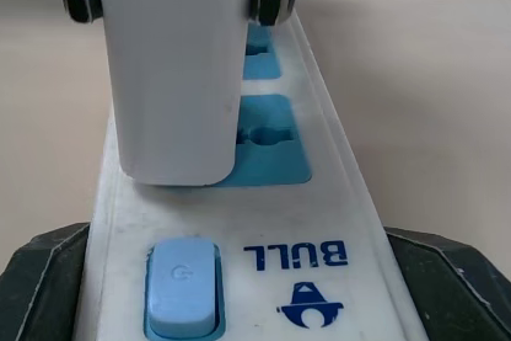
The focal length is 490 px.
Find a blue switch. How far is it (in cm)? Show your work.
Pixel: (179, 289)
Edges: (144, 289), (218, 291)
Size in pixels = sqrt((218 - 144)^2 + (291 - 289)^2) = 74 px
Real size ≈ 1.1 cm
Depth = focal length * real size / size in pixels = 490 * 1.1 / 74 = 7.3 cm
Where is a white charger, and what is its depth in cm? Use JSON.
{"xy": [172, 33], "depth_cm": 7.3}
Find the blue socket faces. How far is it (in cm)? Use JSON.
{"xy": [272, 128], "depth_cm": 10.8}
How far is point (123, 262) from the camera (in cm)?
8.3
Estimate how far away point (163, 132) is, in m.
0.084
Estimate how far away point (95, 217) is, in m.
0.091
